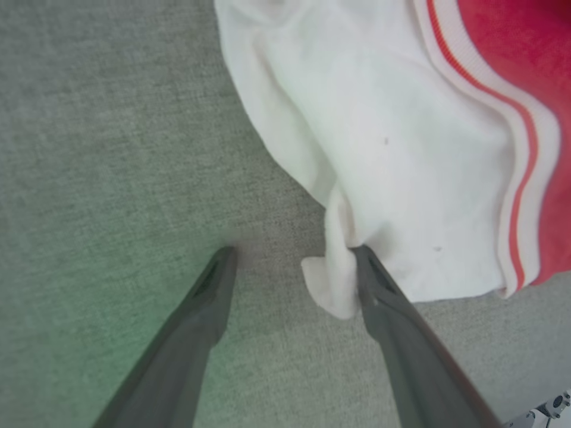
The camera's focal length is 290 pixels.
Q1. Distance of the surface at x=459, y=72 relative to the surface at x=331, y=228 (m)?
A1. 0.066 m

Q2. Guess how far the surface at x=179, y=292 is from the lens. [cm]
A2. 9.4 cm

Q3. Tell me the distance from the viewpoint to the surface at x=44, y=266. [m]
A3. 0.084 m

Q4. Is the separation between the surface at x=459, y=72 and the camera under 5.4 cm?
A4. nope

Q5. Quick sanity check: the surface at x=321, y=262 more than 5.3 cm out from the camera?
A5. yep

